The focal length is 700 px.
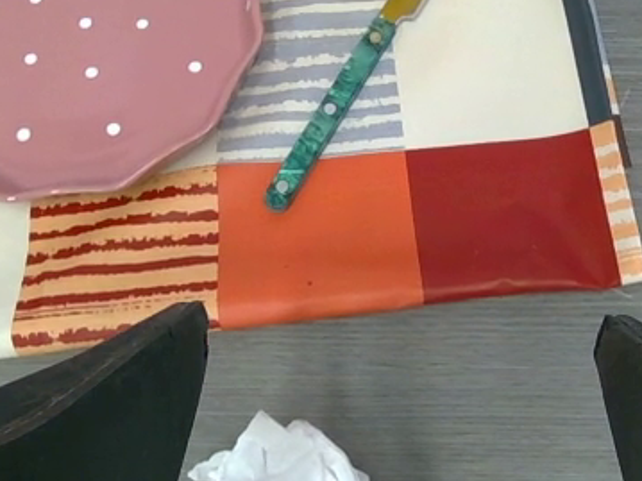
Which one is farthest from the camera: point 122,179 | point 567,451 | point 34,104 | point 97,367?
point 34,104

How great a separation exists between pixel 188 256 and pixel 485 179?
0.14 m

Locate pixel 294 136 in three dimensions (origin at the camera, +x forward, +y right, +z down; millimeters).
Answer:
(348, -12, -51)

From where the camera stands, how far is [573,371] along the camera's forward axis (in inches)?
11.97

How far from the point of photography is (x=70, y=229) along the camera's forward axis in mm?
348

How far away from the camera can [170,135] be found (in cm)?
34.7

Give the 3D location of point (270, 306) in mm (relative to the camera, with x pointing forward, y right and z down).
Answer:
(320, -22, 30)

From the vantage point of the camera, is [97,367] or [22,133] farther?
[22,133]

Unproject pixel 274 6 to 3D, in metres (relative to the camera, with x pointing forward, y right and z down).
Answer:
(0.372, -0.023, -0.123)

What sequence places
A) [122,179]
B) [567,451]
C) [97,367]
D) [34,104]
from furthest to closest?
[34,104]
[122,179]
[567,451]
[97,367]

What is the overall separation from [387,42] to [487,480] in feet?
0.71

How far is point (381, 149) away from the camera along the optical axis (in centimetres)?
34.2

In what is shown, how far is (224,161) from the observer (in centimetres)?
34.7

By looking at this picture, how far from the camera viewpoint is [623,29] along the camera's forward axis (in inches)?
13.78

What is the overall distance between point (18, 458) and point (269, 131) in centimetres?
27.6

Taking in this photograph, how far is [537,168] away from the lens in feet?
1.07

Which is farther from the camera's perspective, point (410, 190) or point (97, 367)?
point (410, 190)

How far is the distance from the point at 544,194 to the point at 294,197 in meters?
0.12

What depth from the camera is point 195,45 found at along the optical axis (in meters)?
0.36

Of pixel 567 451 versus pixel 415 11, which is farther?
pixel 415 11

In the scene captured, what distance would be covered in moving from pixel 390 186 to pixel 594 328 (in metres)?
0.12

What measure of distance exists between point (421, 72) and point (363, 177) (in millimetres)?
64

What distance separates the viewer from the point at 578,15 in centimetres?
34.6
